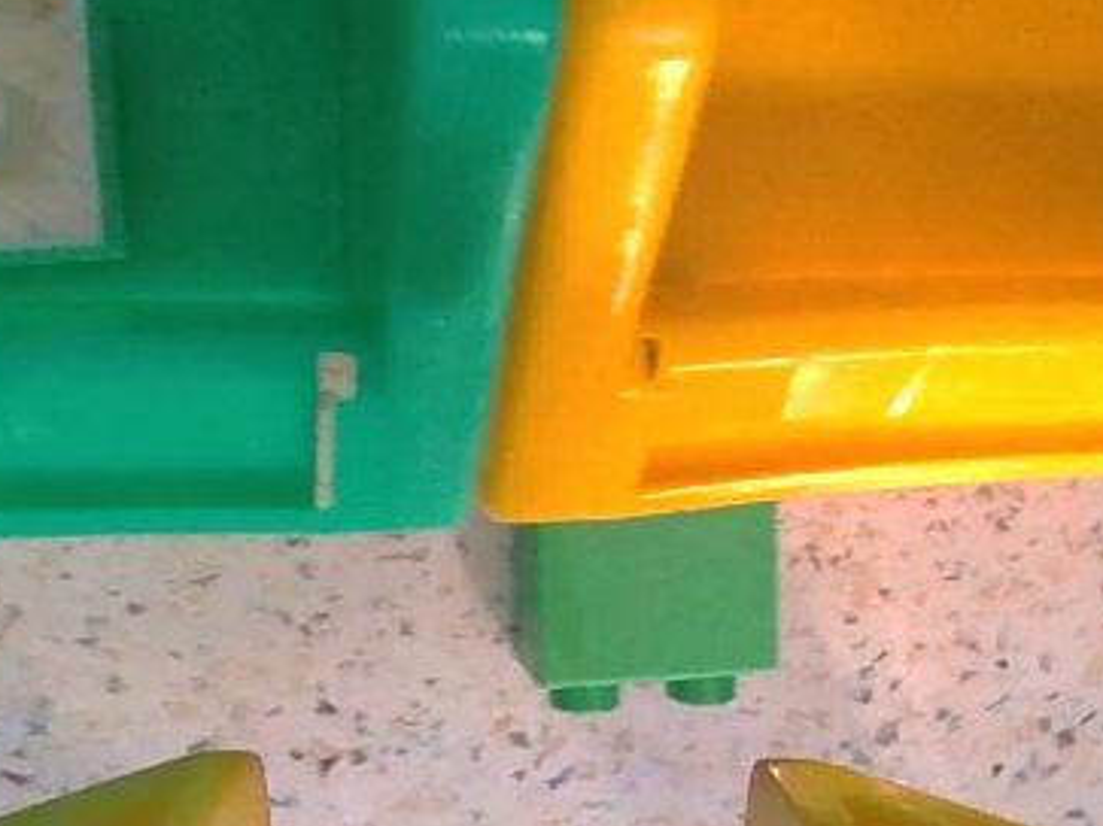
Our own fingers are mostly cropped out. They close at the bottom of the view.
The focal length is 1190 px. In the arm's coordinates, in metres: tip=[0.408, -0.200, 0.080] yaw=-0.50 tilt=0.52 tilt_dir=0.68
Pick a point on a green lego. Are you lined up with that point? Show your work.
Green lego: at (660, 599)
Spot straight below the gripper: (401, 646)
Error right in the image ~ 0.031 m
Error up in the image ~ 0.008 m
Image right, in the arm's axes = (cos(yaw), sin(yaw)) = (cos(-0.50), sin(-0.50)) = (0.878, -0.479)
Image up, in the arm's axes = (-sin(yaw), cos(yaw)) = (0.479, 0.878)
Move = error right * image right + error up * image up = 0.031 * (0.878, -0.479) + 0.008 * (0.479, 0.878) = (0.031, -0.008) m
Goal = tip + move = (0.408, -0.200) + (0.031, -0.008) = (0.439, -0.208) m
Length of the move = sqrt(0.031**2 + (-0.008)**2) = 0.032 m
Lined up (within 0.02 m)? 0.032 >= 0.02, so no
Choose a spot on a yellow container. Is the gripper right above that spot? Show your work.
Yellow container: at (1007, 132)
Spot straight below the gripper: (401, 646)
Error right in the image ~ 0.086 m
Error up in the image ~ 0.071 m
Image right, in the arm's axes = (cos(yaw), sin(yaw)) = (cos(-0.50), sin(-0.50)) = (0.878, -0.479)
Image up, in the arm's axes = (-sin(yaw), cos(yaw)) = (0.479, 0.878)
Move = error right * image right + error up * image up = 0.086 * (0.878, -0.479) + 0.071 * (0.479, 0.878) = (0.110, 0.021) m
Goal = tip + move = (0.408, -0.200) + (0.110, 0.021) = (0.518, -0.179) m
Length of the move = sqrt(0.110**2 + 0.021**2) = 0.112 m
Lined up (within 0.02 m)? 0.112 >= 0.02, so no
